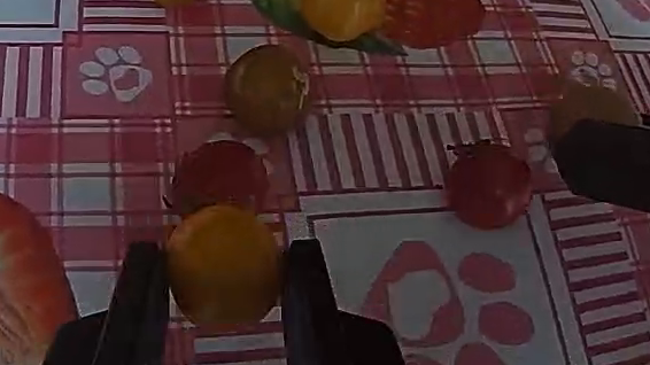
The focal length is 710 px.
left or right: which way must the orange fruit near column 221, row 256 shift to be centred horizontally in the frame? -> Right.
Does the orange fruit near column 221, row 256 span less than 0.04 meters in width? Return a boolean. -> True
